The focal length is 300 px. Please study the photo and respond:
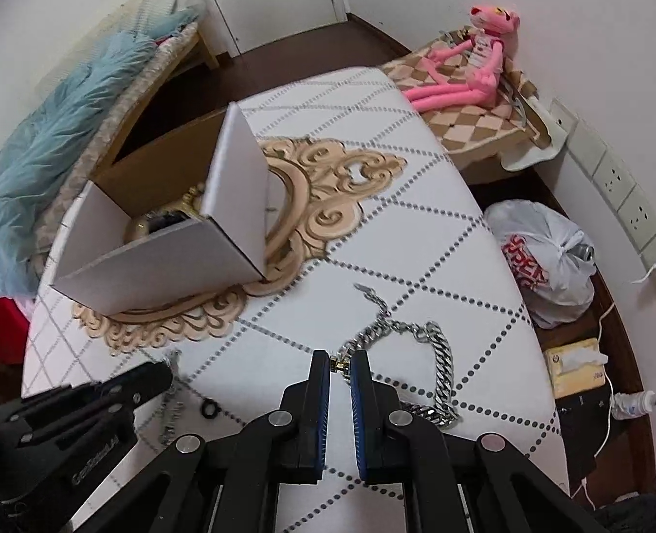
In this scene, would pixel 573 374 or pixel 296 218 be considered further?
pixel 573 374

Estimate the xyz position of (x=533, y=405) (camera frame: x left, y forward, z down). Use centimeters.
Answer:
(-10.9, 11.9, 7.2)

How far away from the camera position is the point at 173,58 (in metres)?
1.055

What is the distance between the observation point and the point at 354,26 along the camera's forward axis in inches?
65.72

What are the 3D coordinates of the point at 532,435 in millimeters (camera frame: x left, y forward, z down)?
(-107, 111, 87)

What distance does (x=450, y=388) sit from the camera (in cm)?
13.7

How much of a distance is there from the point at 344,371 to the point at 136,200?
0.874ft

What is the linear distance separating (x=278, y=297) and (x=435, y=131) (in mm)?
551

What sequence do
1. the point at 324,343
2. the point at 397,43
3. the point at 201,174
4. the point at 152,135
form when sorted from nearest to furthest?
the point at 324,343, the point at 201,174, the point at 397,43, the point at 152,135

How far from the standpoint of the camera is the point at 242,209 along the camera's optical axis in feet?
0.599

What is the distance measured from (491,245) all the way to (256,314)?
15.7 cm

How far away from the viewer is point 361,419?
0.264ft

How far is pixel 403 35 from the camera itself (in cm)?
107.9

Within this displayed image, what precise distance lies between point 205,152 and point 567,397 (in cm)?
68.4

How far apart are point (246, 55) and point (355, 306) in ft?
7.770

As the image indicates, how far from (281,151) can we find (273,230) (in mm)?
94

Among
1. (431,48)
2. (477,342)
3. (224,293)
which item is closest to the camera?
(477,342)

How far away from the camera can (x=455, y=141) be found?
0.538 meters

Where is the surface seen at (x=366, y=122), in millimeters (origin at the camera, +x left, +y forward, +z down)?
(-35, 258, -136)

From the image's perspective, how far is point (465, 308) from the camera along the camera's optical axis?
0.513ft

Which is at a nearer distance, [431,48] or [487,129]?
[487,129]

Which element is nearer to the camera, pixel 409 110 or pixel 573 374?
pixel 409 110

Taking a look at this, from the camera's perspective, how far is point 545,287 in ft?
1.354
